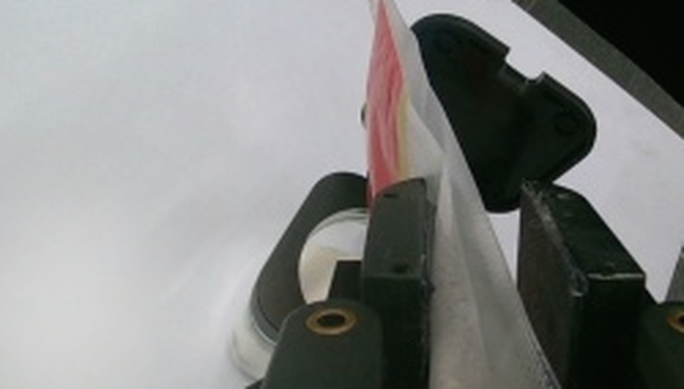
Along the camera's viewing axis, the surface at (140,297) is 11.0 inches out.
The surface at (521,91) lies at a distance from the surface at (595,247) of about 4.5 inches.
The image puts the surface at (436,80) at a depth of 7.7 inches.
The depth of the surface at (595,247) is 3.2 inches.
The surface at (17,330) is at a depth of 10.2 inches.
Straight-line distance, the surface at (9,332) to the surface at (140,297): 2.0 inches.
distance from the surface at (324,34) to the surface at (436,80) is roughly 7.6 inches
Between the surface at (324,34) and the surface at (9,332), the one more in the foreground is the surface at (9,332).
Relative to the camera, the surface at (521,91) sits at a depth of 7.4 inches.
